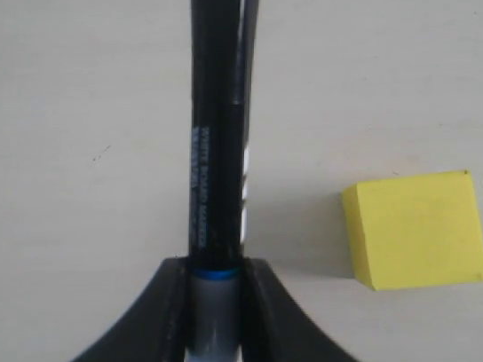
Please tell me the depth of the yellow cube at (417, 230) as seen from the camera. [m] 0.245 metres, roughly.
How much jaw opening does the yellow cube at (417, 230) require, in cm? About 7.6 centimetres.
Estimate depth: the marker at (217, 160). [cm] About 10.0 centimetres.
